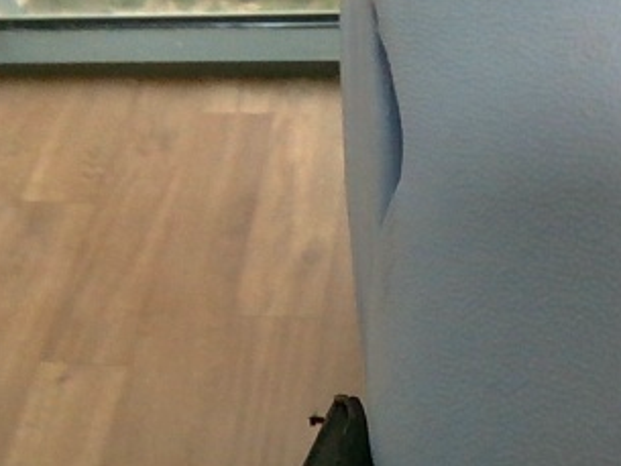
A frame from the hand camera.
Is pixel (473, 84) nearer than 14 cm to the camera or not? Yes.
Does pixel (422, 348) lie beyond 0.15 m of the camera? No.
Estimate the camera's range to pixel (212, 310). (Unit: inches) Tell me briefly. The estimated depth of pixel (212, 310) from the camera is 34.9 in.
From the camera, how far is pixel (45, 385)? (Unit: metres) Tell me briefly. The range from the camera to pixel (45, 385) is 0.845 m.
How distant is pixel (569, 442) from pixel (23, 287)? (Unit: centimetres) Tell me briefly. A straight line from pixel (23, 287) to pixel (569, 442) would be 93.6 cm long.
